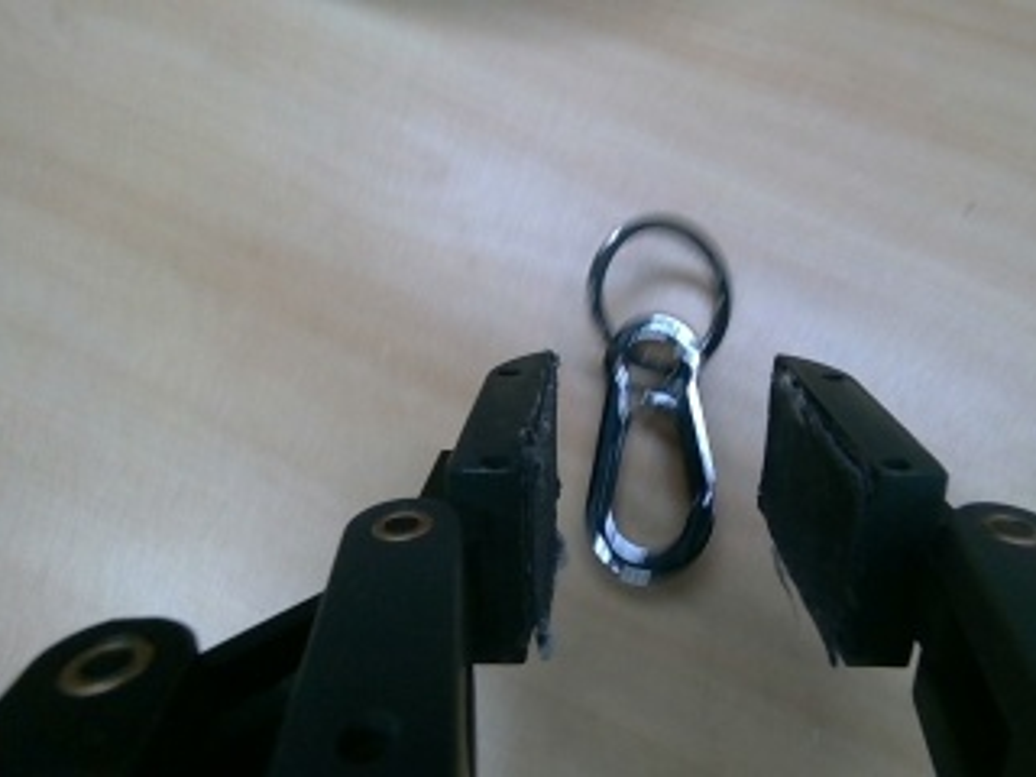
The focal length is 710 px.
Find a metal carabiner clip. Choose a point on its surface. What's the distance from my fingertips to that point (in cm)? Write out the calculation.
Where the fingertips would meet: pixel (659, 429), depth ≈ 11.2 cm
Metal carabiner clip: pixel (636, 561), depth ≈ 12.6 cm
Ahead = object depth − fingertip depth = 12.6 − 11.2 = 1.4 cm
Right of the fingertips ≈ -0.3 cm
Down from the fingertips ≈ 2.5 cm
Total distance = √(ahead² + right² + down²) = √(1.4² + (-0.3)² + 2.5²) = 2.9 cm
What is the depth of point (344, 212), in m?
0.15
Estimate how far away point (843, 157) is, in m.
0.15
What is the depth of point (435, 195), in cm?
14.6
